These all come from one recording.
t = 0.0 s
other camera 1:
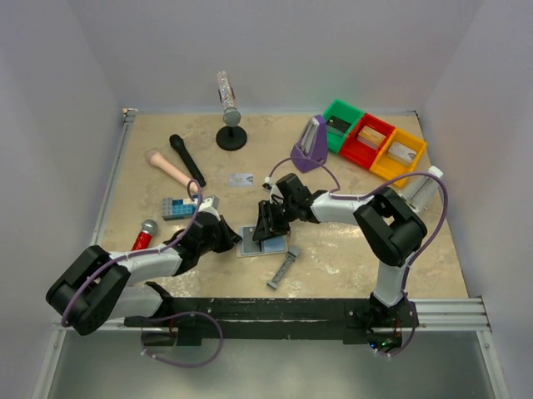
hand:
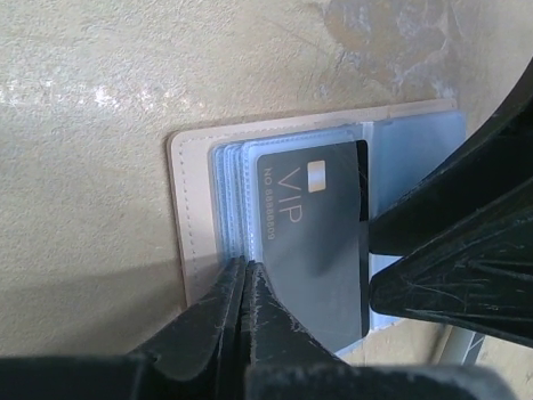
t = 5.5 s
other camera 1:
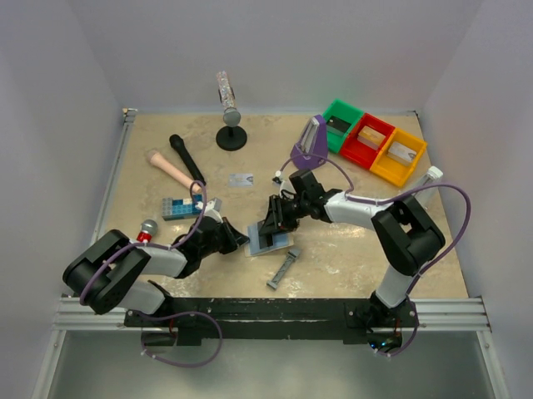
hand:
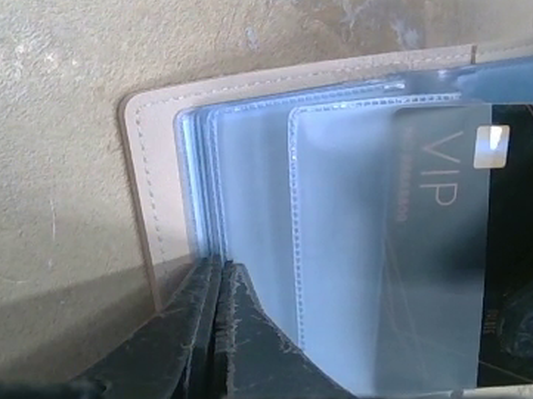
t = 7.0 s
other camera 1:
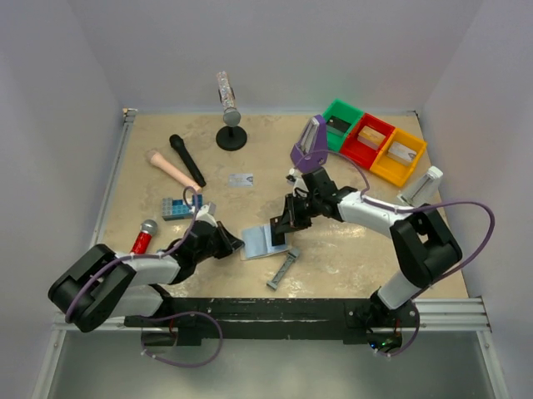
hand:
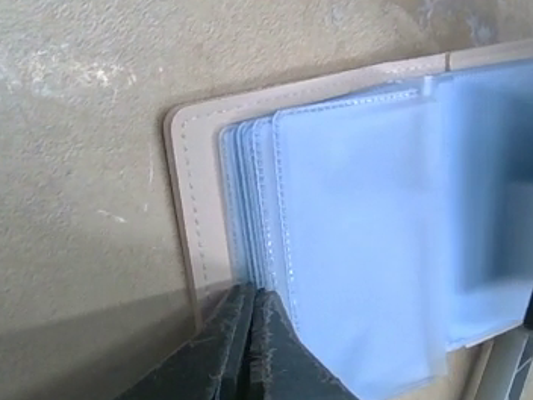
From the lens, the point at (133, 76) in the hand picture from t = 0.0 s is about 5.0 in away.
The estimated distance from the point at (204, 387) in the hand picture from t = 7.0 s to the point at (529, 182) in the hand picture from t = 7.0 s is 6.4 in.
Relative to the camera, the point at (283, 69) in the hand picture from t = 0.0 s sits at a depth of 6.3 in.
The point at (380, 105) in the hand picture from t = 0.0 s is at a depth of 7.6 in.
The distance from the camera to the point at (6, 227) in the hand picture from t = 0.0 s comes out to 4.5 in.
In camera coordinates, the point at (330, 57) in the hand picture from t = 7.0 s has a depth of 6.6 in.
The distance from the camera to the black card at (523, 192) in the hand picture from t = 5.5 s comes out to 5.9 in.
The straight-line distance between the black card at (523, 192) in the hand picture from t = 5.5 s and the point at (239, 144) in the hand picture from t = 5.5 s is 2.9 in.
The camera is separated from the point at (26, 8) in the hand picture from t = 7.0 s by 4.3 in.
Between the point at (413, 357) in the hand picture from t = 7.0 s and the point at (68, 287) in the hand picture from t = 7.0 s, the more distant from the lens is the point at (413, 357) in the hand picture from t = 7.0 s.
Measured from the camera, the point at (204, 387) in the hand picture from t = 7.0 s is 3.4 in away.
